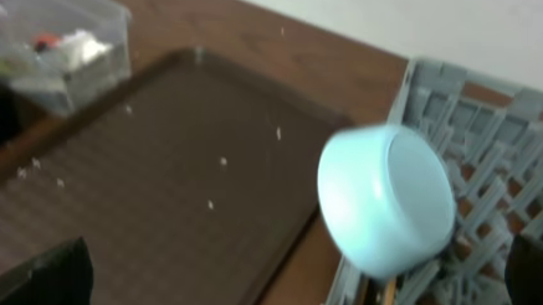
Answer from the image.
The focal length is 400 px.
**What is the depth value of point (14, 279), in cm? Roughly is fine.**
About 8 cm

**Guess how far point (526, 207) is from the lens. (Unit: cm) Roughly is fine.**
About 43 cm

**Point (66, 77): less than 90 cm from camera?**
Yes

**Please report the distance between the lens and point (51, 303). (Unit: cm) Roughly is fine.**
About 8 cm

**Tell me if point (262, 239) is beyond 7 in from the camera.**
Yes

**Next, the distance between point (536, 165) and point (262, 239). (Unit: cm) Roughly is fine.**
About 35 cm

